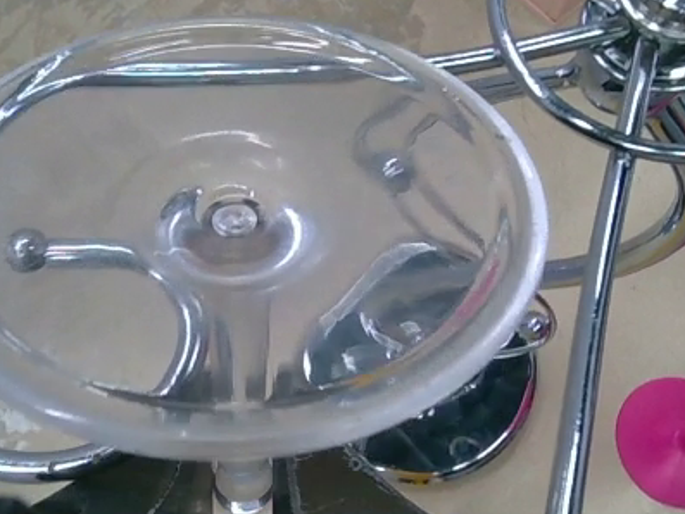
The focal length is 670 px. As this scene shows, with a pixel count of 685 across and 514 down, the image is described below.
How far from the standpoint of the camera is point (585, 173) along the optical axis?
1.493 ft

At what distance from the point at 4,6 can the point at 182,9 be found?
0.136m

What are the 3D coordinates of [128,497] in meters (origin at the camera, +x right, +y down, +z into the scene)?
(-0.025, 0.028, 0.077)

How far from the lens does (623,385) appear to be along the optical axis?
0.411m

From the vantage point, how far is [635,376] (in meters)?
0.414

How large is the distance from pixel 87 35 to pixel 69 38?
0.042 ft

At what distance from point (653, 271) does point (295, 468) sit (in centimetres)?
40.0

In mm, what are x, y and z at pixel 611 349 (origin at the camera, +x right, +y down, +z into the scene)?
(162, 56, 418)

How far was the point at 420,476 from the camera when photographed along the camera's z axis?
37.9cm

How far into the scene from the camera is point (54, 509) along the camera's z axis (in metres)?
0.070

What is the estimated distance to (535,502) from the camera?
1.273 feet

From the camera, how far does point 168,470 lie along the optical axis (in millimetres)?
86

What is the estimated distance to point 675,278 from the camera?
434mm

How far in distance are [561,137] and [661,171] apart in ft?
0.222

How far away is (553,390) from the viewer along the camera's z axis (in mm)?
409

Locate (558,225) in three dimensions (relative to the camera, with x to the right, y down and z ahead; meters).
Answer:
(0.137, -0.020, 0.442)
